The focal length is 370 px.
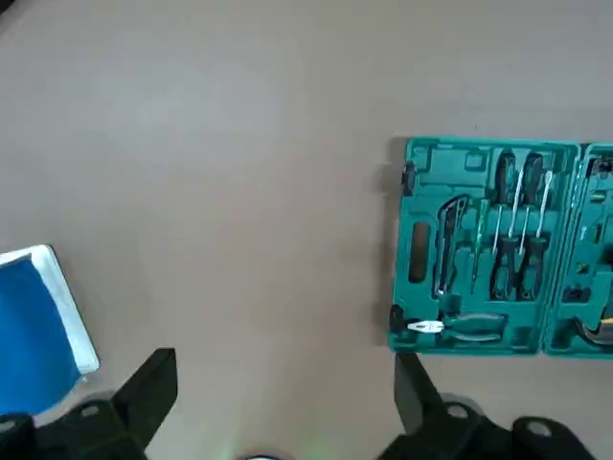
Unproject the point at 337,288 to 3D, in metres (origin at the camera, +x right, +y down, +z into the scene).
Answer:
(0.050, 0.091, 0.631)

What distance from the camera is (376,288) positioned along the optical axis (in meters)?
0.63

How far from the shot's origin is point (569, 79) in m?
0.55

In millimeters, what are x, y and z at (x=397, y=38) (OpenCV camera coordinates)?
(130, -285, 536)

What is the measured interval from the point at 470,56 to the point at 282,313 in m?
0.50

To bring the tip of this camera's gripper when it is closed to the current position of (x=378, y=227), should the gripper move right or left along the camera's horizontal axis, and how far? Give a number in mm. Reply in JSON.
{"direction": "right", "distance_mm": 123}

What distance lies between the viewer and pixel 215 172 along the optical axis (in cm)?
58.5

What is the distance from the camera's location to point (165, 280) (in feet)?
2.07

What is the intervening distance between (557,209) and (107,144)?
2.312 feet

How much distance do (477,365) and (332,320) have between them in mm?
276

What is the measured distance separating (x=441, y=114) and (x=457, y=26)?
0.12 metres

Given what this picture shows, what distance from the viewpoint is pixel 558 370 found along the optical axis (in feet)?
2.18

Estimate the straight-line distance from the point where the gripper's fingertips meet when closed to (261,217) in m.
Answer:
0.46

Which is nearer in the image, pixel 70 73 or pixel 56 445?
pixel 56 445

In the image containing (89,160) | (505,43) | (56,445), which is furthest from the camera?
(89,160)

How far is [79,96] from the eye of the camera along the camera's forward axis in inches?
22.03

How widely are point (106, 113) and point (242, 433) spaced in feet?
2.00

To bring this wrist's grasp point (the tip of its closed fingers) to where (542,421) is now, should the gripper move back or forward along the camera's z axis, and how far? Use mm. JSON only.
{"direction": "back", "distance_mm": 66}

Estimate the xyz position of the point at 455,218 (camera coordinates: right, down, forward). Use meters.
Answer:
(0.229, -0.025, 0.578)

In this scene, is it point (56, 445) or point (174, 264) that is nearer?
point (56, 445)

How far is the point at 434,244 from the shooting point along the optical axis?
584mm

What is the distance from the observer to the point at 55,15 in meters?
0.53

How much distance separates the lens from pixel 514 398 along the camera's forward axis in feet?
2.23

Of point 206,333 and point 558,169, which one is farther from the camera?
point 206,333

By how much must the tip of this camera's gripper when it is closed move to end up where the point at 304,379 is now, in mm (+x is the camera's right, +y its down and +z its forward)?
(1, 212, 517)

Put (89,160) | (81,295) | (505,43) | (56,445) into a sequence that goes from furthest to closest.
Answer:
(81,295) → (89,160) → (505,43) → (56,445)

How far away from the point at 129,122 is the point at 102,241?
0.666ft
